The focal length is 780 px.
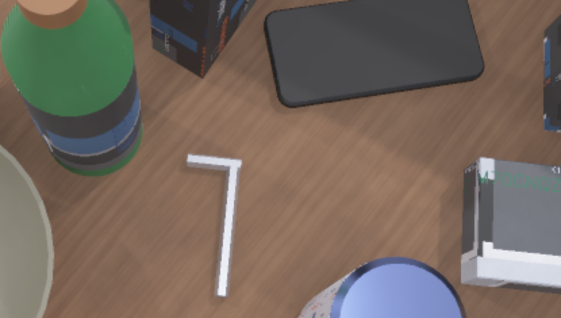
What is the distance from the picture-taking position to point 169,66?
51.7 centimetres

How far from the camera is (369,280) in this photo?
369mm

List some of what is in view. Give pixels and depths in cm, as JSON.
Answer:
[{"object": "box", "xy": [537, 228], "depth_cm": 48.7}, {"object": "hex key", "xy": [226, 214], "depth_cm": 48.6}]

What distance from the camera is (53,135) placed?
1.378 feet

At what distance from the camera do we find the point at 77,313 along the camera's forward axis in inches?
18.25

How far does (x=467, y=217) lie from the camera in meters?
0.505
